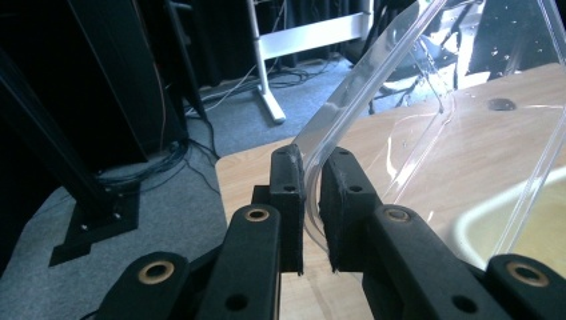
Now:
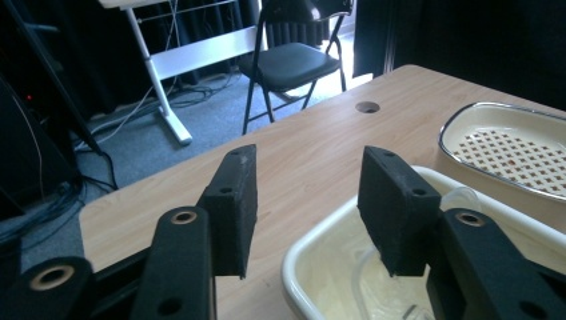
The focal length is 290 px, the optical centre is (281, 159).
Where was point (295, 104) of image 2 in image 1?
[391, 97]
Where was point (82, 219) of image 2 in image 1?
[218, 169]
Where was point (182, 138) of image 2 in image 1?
[276, 116]
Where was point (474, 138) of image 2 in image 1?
out of view
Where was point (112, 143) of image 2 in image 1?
[214, 113]
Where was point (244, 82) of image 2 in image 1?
[341, 69]
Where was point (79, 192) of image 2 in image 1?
[185, 152]
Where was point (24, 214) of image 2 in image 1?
[147, 161]
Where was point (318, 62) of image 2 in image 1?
[432, 53]
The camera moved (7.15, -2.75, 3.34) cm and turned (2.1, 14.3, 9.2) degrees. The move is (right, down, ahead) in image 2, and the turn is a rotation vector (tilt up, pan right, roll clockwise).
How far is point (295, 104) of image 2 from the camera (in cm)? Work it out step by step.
Match in image 1: (391, 97)
Lens distortion: small
Without the rotation = (391, 97) rotated by (-2.1, -14.3, -9.2) degrees = (304, 101)
Shift in x = 304 - 295 = 9 px, too small to triangulate
Estimated depth ≈ 175.2 cm
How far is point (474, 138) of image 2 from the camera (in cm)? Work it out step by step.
Match in image 1: out of view, so can't triangulate
Estimated depth ≈ 33.3 cm
